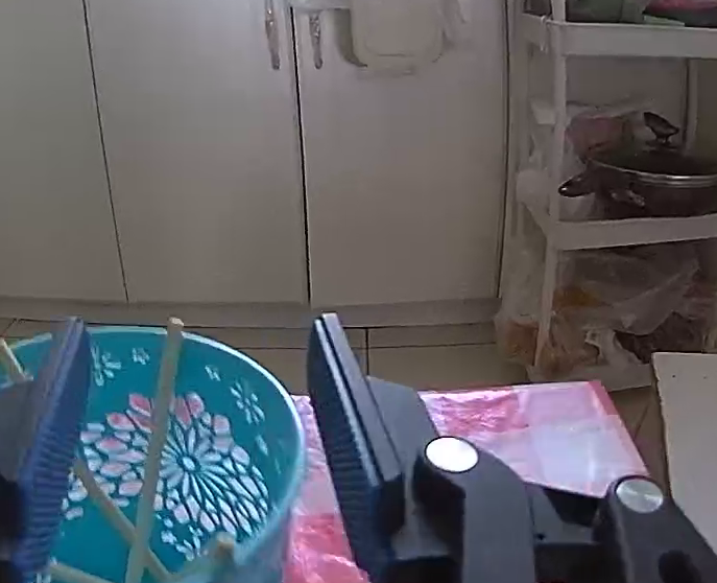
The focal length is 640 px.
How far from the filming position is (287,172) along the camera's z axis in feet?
3.662

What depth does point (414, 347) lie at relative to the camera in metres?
1.247

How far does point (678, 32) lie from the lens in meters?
0.763

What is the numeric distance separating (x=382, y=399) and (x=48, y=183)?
47.39 inches

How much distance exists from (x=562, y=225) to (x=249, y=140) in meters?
0.550

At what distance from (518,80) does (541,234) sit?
26.4 centimetres

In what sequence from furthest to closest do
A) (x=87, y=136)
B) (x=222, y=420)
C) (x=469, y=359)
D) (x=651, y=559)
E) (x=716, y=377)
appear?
(x=469, y=359) → (x=87, y=136) → (x=716, y=377) → (x=222, y=420) → (x=651, y=559)

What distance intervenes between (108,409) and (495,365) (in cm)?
101.4

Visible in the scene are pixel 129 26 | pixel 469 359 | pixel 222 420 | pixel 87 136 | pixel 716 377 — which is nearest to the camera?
pixel 222 420

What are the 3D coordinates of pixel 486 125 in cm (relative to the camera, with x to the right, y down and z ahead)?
(23.1, -27.7, 108.3)

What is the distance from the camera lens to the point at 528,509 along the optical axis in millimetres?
76

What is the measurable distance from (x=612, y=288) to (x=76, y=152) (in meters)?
0.993

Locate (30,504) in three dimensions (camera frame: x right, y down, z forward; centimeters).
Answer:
(-3.9, 2.9, 7.1)

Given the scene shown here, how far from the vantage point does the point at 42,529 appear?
0.243ft

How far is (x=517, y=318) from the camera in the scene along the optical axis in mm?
1043

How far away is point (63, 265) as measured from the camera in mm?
1211

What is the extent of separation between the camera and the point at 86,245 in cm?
118.7

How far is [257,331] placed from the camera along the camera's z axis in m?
1.271

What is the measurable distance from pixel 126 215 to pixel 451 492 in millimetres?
1181

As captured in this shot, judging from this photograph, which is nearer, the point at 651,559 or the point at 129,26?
the point at 651,559

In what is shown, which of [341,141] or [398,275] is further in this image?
[398,275]

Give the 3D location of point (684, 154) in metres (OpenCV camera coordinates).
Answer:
(0.530, -0.187, 0.915)

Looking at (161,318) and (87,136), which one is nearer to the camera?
(87,136)
